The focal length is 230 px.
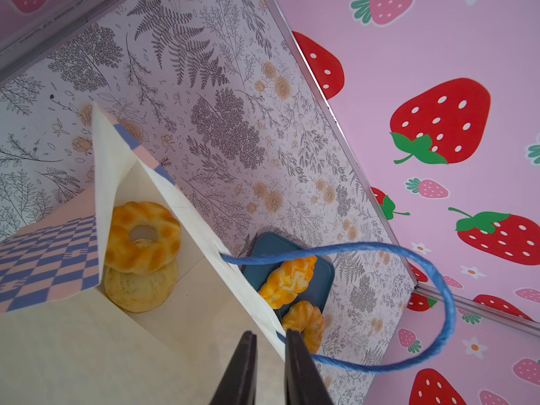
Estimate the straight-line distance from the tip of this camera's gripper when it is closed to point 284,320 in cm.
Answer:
45.0

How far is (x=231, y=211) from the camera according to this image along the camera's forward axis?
426 millimetres

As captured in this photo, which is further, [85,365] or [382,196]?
[382,196]

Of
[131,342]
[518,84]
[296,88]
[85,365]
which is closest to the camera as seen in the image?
[85,365]

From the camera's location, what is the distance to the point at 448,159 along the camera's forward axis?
462 mm

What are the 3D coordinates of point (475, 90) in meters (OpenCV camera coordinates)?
(0.325, -0.165, 0.357)

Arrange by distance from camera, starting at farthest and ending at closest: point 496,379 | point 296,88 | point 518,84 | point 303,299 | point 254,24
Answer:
point 496,379 > point 303,299 > point 296,88 > point 254,24 > point 518,84

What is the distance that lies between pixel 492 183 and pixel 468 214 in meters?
0.104

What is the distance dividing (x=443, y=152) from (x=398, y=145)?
8.6 centimetres

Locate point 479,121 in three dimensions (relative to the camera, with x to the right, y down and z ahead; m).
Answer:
(0.356, -0.129, 0.382)

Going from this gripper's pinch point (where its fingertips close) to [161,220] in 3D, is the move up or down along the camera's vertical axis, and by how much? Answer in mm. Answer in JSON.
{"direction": "up", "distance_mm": 28}

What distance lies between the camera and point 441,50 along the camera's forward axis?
0.350 metres

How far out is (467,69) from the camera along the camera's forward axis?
34.6 centimetres

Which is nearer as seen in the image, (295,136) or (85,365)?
(85,365)

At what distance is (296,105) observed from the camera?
488 mm

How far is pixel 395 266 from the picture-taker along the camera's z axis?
0.742m

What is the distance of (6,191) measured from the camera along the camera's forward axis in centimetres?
27.6

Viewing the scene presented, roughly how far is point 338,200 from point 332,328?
12.63 inches

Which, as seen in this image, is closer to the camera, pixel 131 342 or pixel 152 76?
pixel 131 342

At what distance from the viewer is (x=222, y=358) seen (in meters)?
0.312

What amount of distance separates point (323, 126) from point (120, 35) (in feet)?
1.294

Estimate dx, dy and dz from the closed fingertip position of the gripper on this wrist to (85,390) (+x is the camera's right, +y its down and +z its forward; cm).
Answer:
(-14.6, 8.4, 8.1)

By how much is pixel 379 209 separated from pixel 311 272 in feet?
1.094

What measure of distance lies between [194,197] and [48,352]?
250 mm

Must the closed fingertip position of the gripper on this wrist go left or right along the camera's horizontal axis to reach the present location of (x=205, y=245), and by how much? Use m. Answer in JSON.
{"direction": "left", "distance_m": 0.041}

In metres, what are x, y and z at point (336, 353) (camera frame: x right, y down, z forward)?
(0.187, 0.394, 0.613)

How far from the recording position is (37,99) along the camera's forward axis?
11.29 inches
